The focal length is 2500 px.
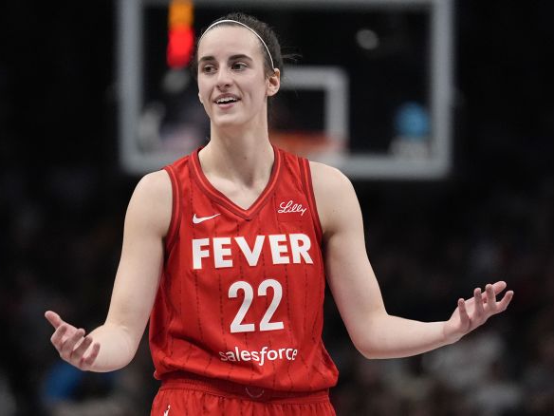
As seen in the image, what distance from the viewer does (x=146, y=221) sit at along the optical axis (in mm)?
7962

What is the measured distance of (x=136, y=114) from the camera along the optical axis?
17.1m

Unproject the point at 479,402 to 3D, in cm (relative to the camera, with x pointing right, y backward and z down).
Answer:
(168, -2067, 161)

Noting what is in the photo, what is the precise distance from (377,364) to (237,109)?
1351 cm

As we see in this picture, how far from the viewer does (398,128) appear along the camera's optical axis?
17.4m

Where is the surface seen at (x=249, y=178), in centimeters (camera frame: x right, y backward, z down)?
(-9, -825, -10)

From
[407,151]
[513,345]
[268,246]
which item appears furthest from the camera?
[513,345]

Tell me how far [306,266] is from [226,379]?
0.47 meters

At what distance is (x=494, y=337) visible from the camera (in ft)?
71.2

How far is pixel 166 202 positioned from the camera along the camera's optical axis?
315 inches

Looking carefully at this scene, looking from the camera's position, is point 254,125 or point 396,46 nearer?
point 254,125

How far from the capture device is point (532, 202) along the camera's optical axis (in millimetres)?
26838

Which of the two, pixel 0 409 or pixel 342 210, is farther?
pixel 0 409

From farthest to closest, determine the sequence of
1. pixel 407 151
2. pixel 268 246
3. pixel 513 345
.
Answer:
pixel 513 345
pixel 407 151
pixel 268 246

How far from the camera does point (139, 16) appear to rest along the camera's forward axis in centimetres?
1735

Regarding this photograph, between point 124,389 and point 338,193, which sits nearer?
point 338,193

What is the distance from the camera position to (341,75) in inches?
683

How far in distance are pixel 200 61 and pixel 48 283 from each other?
15.8 meters

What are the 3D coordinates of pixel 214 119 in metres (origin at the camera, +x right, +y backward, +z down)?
(-0.20, -8.07, -0.29)

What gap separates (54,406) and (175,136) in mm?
3244

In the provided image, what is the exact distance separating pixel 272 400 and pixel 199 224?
1.99ft

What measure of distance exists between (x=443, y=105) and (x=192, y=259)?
31.3ft

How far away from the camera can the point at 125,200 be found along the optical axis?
26.5 meters
